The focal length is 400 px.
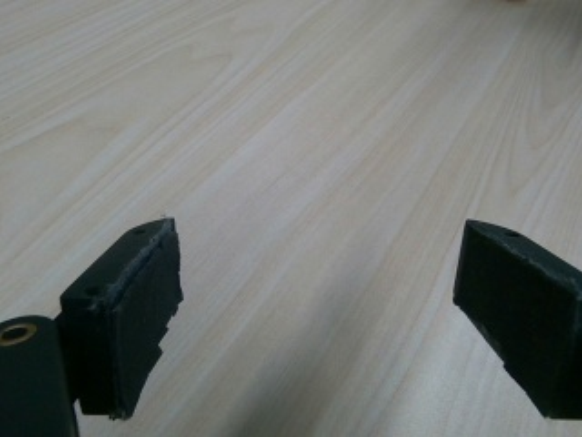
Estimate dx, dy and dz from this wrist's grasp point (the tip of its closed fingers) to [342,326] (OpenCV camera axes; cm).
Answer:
(1.2, 3.3, 3.5)

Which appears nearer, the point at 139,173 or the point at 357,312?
the point at 357,312

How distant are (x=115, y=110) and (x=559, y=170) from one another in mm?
231

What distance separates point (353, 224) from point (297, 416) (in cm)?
8.0

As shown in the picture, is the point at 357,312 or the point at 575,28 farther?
the point at 575,28

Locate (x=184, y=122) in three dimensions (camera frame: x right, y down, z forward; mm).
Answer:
(-52, -47, 192)

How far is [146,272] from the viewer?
7.6cm

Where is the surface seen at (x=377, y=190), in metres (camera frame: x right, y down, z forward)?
(0.040, -0.013, 0.186)

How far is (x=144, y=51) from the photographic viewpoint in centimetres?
21.6

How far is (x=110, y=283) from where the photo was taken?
0.067 metres

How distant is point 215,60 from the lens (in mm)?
220

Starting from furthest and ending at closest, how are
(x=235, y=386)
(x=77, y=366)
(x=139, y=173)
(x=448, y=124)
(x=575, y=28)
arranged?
(x=575, y=28)
(x=448, y=124)
(x=139, y=173)
(x=235, y=386)
(x=77, y=366)

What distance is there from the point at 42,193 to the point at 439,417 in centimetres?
17.4

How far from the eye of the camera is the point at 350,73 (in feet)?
0.754

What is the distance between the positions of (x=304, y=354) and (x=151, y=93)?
14.7 centimetres

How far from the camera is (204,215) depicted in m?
0.166

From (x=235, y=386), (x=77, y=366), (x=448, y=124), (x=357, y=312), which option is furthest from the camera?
(x=448, y=124)

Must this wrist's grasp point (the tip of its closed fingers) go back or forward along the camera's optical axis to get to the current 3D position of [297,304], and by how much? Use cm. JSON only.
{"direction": "forward", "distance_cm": 3.7}

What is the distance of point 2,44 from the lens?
0.204m

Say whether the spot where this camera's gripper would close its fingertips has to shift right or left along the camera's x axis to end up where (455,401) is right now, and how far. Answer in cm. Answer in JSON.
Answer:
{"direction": "right", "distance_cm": 5.1}

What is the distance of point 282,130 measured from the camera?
0.651 feet

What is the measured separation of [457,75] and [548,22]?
118mm

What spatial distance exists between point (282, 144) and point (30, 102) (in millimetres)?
123

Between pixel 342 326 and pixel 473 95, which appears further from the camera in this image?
pixel 473 95

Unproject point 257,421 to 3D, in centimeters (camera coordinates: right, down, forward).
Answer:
(-1.1, 6.6, 12.8)

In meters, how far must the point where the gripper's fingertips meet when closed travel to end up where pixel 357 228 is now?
0.064

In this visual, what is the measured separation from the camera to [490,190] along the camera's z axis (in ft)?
0.644
